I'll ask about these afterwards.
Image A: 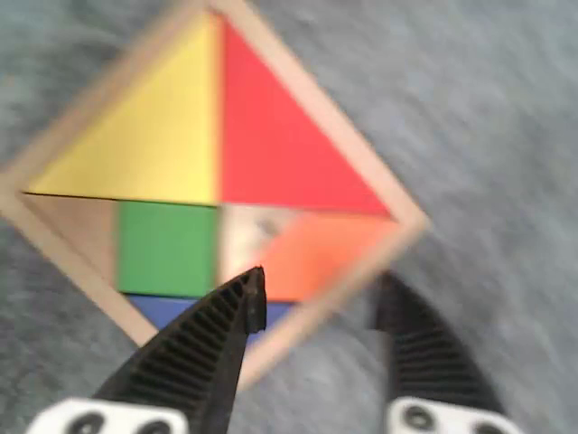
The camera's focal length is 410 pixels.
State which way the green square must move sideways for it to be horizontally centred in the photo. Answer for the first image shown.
right

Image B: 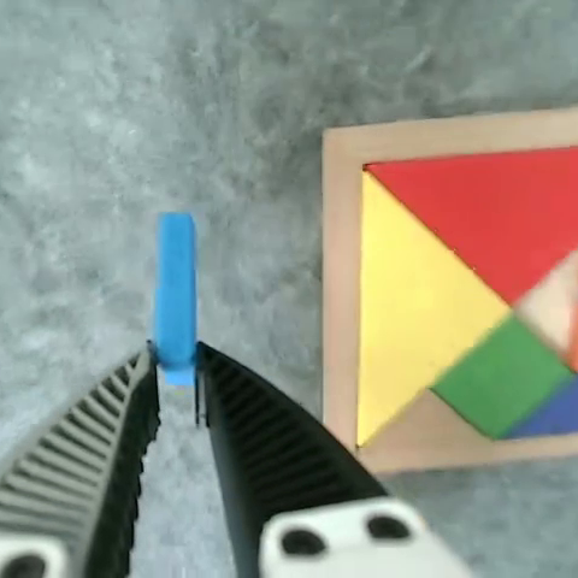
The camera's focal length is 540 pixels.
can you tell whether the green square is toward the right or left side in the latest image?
right

